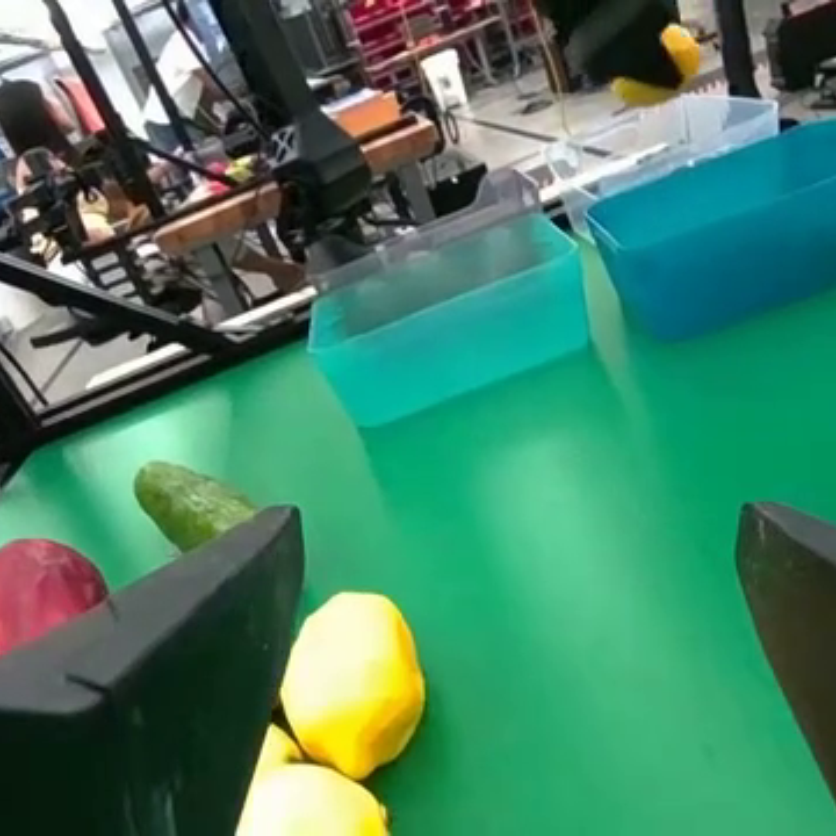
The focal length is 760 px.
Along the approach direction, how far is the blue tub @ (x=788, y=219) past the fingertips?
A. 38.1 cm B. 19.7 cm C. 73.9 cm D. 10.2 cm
A
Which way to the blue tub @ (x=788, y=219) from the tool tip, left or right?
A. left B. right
B
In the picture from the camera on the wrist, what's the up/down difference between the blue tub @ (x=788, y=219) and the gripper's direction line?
Up: 0.8 cm.
